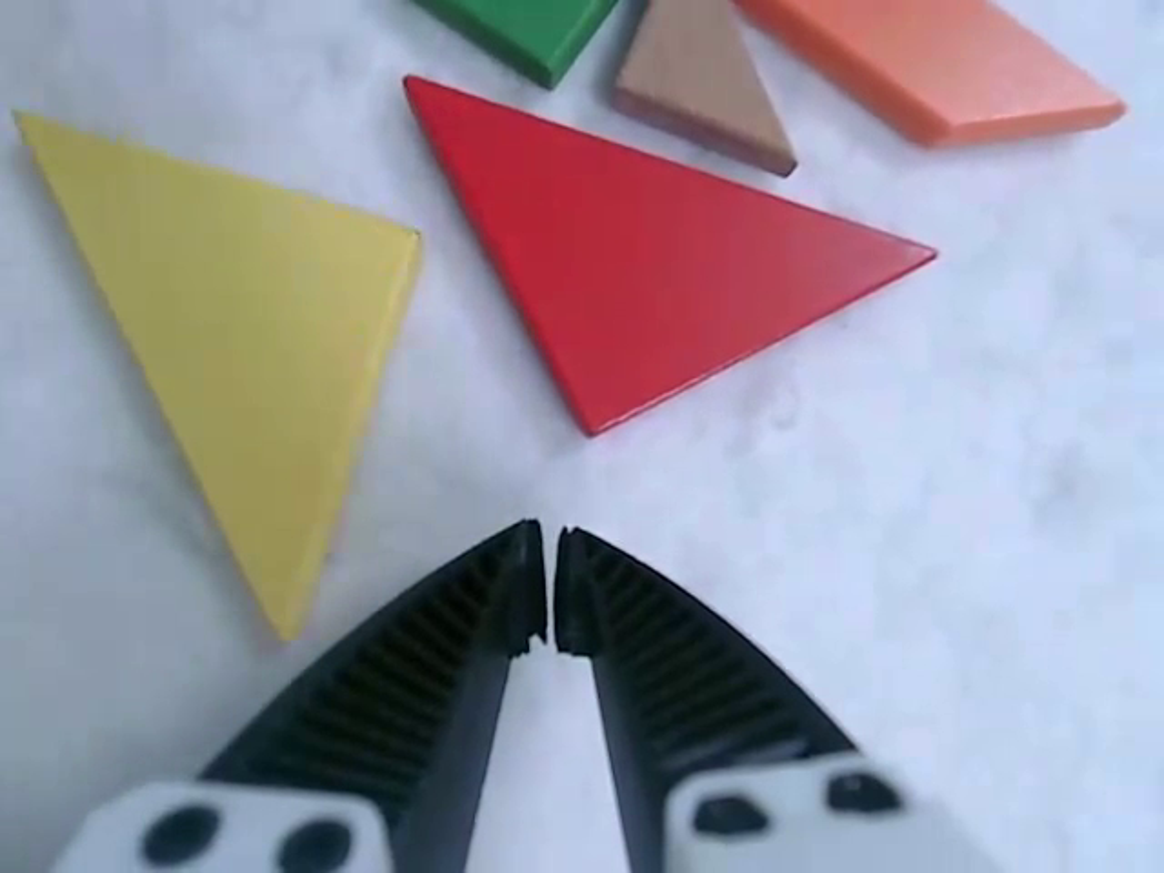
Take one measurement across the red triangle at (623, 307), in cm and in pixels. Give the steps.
Actual span: about 4.7 cm
Edge pixels: (583, 429), (672, 162)
Span in pixels = sqrt((672 - 583)^2 + (429 - 162)^2) = 281 px
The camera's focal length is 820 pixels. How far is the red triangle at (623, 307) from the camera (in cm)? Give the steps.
Depth = focal length * actual span / span in pixels = 820 * 4.7 / 281 = 13.7 cm
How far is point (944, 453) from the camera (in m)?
0.141
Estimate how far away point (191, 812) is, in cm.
7.3
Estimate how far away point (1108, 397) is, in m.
0.144
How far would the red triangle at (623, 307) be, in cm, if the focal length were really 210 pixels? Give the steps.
Depth = focal length * actual span / span in pixels = 210 * 4.7 / 281 = 3.5 cm
